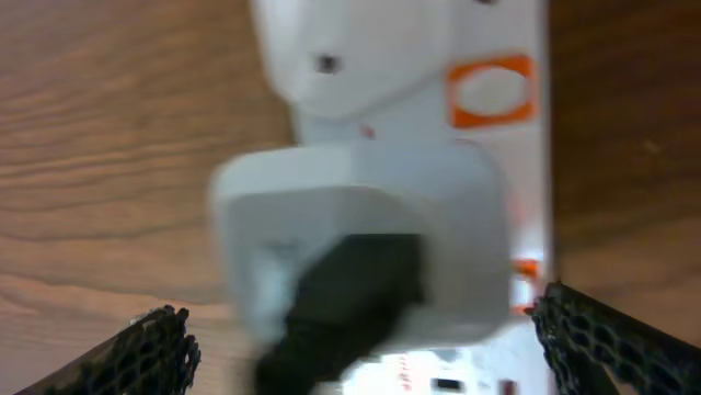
From the hand's current position, the white adapter at <466, 247> is to the right.
Looking through the camera, the white adapter at <466, 247> is about 7 cm away.
According to the wrist camera, the white adapter at <466, 247> sits relative to the claw's center line at 4 cm up.
